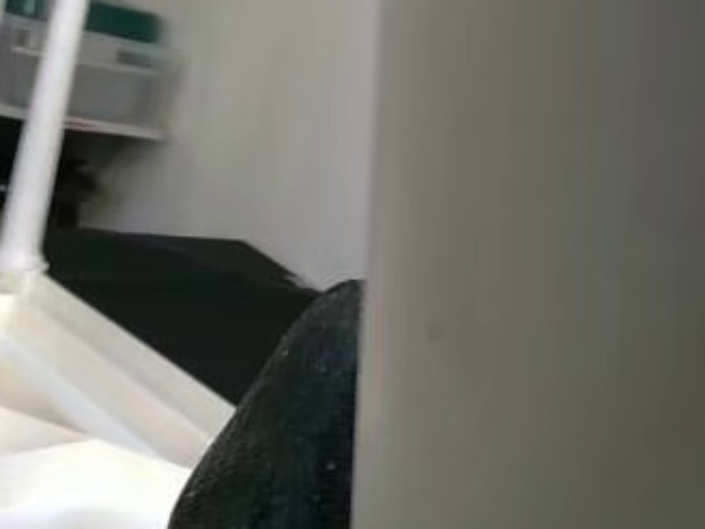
Query: Estimate the true distance between the spot at pixel (540, 291) and the spot at pixel (667, 61). I need it in centimeters. Round it. Leave out the unit.
Result: 4
Query: is the spot at pixel (540, 291) closer than 20 cm to the camera
Write 1 for yes and 0 for no.
Result: 1
Query: Need the closer of the spot at pixel (471, 269) and the spot at pixel (46, 282) to the camera.
Result: spot at pixel (471, 269)
Query: Are the camera and the spot at pixel (615, 134) less than 10 cm apart? Write 1 for yes and 0 for no.
Result: 1
Query: Camera-to-spot at pixel (482, 5) range in centimeters? Round it. Leave out the unit.
Result: 10
Query: Report the depth value at the spot at pixel (486, 188). I need it in centimeters. Round it. Leave out the unit.
Result: 10
